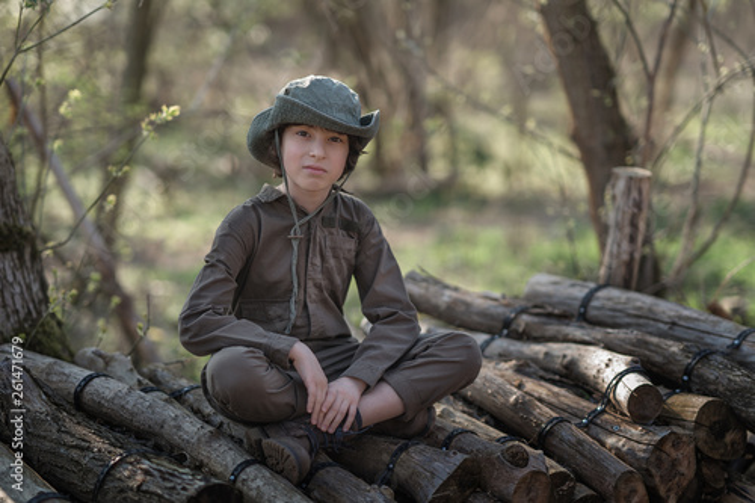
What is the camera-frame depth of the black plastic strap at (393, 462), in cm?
255.9
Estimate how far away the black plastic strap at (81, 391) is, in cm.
285.4
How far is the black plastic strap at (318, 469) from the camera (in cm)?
251.2
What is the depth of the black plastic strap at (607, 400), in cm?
297.1
